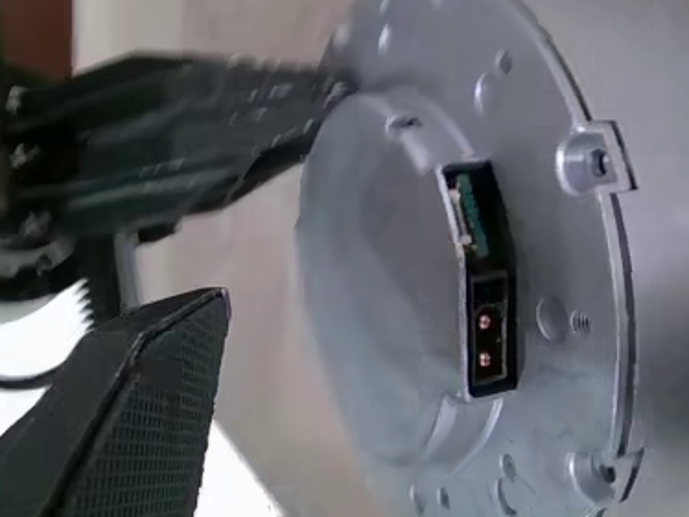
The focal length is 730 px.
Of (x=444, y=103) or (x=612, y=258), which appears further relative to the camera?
(x=444, y=103)

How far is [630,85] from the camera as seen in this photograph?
0.082m

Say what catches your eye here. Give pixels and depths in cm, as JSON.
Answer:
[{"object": "lid", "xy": [435, 172], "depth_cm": 9.6}, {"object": "dark connector", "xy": [481, 298], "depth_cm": 9.0}]

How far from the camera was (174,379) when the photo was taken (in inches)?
3.21

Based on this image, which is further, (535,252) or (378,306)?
(378,306)

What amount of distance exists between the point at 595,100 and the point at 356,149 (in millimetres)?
45

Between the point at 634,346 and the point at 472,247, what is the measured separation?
0.079ft

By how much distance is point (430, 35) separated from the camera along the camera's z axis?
0.339 feet

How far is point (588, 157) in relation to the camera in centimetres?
7.7

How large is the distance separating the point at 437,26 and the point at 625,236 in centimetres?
4.5

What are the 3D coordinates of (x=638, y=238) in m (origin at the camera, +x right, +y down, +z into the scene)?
(0.031, -0.002, 0.073)

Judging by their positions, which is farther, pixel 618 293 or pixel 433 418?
pixel 433 418

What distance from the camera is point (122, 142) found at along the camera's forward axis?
0.138 metres

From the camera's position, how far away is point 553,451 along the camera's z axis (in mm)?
87

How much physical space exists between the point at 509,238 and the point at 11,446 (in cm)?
5.9

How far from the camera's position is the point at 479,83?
0.093 meters

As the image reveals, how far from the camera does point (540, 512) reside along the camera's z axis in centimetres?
8.9

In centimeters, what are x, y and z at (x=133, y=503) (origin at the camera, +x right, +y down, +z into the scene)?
(-2.0, 2.3, 7.1)
